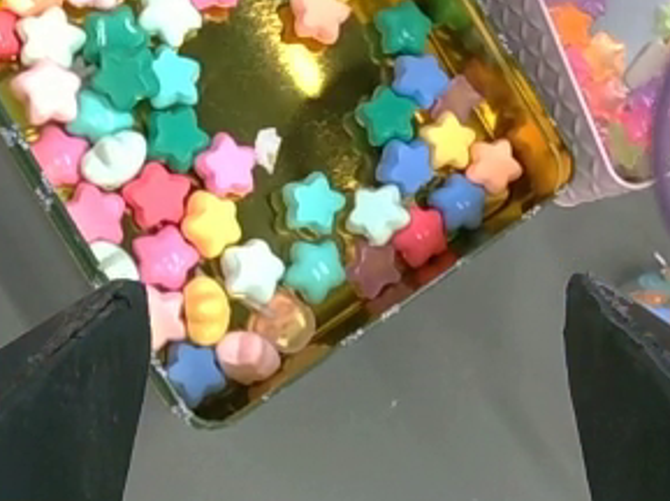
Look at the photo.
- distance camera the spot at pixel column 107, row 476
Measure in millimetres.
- 130 millimeters
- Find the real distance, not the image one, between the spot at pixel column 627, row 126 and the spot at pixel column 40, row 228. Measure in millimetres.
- 248 millimeters
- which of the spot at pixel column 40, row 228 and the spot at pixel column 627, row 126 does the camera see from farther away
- The spot at pixel column 627, row 126
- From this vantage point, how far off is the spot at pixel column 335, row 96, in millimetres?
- 357 millimeters
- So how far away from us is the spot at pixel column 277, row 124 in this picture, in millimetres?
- 349 millimeters
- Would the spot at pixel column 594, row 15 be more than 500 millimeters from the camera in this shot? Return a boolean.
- False
